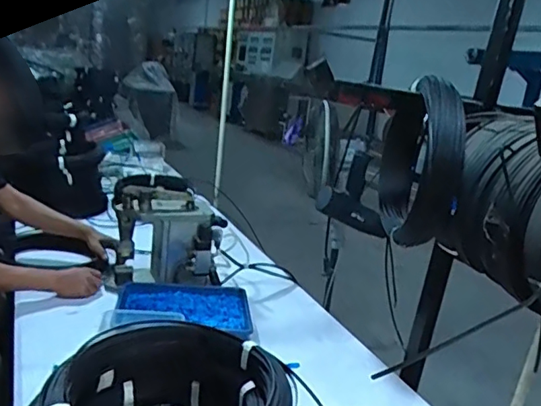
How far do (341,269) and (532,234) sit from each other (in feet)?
6.21

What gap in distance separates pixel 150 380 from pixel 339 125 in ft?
5.68

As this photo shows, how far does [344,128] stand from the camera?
2.40 meters

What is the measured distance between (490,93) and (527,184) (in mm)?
302

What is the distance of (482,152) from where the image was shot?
89.3cm

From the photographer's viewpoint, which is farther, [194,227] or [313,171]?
[313,171]

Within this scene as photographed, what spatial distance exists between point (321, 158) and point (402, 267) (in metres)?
0.98

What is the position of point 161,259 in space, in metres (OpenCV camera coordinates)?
(-0.305, 0.157, 1.499)

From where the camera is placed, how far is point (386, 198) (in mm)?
1133

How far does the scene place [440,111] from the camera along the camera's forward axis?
89.6cm

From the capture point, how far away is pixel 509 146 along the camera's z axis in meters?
0.83

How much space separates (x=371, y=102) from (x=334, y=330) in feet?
2.12

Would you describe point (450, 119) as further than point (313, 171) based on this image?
No

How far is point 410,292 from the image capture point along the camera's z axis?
1667 mm

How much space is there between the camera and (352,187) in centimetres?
139.8

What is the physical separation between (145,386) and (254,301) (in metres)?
0.69

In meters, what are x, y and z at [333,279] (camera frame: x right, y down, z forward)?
(0.311, 0.381, 2.658)

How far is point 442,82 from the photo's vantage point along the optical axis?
0.92 meters

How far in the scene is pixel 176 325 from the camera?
81.1 centimetres

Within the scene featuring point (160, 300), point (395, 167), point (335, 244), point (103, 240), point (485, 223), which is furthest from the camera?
point (335, 244)

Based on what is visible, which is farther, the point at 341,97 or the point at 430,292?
the point at 430,292

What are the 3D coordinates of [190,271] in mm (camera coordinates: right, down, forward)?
(-219, 188, 1479)

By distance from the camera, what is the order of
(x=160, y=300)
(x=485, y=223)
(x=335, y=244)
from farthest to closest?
(x=335, y=244)
(x=160, y=300)
(x=485, y=223)
